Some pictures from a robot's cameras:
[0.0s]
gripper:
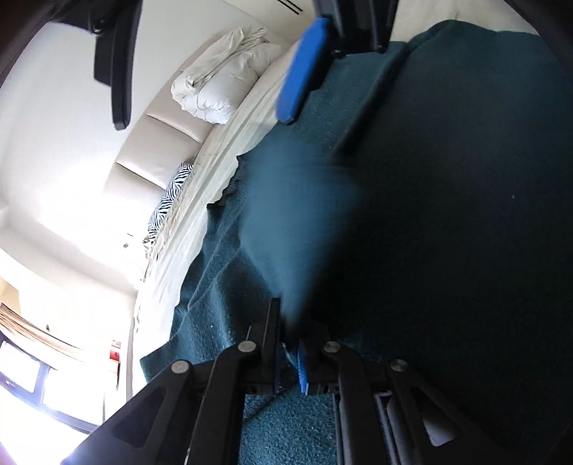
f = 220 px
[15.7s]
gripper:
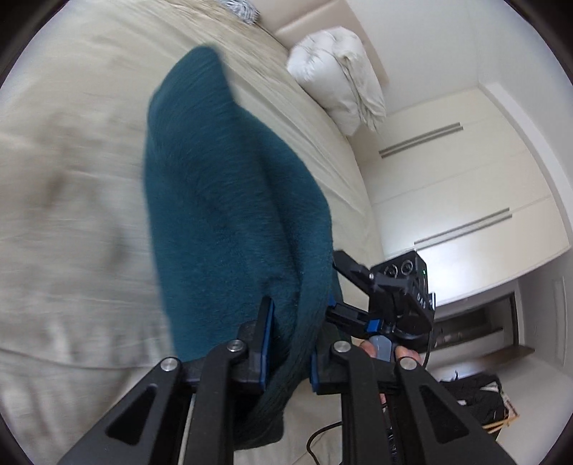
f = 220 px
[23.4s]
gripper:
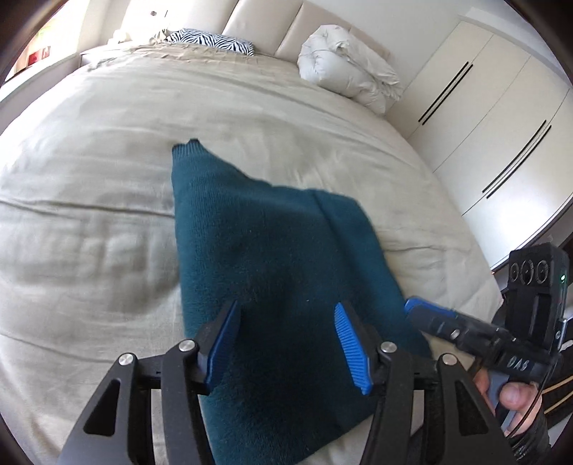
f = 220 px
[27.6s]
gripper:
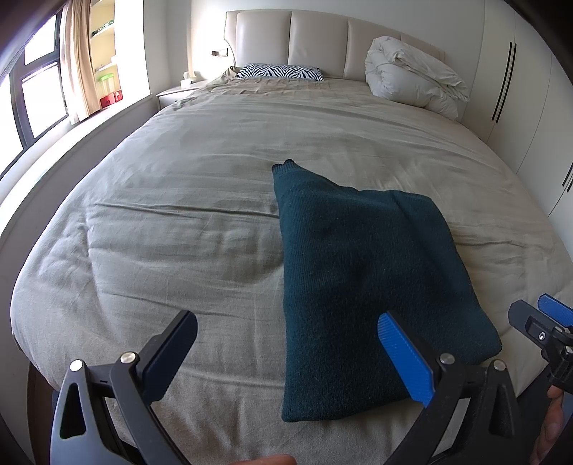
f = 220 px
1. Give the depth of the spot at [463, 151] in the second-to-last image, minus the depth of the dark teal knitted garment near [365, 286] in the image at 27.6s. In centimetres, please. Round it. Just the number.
111
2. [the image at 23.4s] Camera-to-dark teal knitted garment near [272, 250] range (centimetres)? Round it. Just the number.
16
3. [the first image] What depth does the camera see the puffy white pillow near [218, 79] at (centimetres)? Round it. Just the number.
85
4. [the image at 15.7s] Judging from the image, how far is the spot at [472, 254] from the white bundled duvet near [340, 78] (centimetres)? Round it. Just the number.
157
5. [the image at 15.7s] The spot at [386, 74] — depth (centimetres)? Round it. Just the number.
141
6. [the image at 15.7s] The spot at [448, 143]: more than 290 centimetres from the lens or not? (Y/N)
N
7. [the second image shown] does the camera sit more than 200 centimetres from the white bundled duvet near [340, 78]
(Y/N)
N
